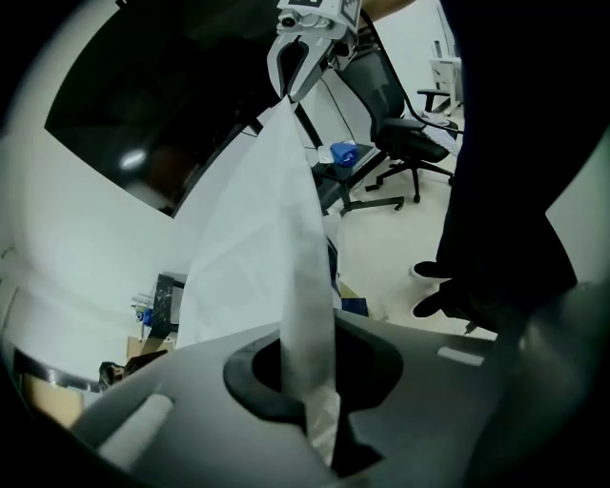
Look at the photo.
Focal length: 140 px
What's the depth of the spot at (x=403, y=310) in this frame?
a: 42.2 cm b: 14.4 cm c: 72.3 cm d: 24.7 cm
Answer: c
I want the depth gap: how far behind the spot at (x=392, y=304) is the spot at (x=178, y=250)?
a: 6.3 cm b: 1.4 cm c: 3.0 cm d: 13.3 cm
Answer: d
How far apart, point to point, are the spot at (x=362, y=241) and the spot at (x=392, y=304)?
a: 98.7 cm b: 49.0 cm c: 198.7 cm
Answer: b
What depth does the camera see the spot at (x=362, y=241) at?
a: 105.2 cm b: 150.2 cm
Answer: a
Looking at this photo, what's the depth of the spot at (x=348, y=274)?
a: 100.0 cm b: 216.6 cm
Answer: a
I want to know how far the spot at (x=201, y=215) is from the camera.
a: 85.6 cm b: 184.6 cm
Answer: a
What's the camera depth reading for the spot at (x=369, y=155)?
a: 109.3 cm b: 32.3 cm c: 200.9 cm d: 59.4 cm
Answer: d
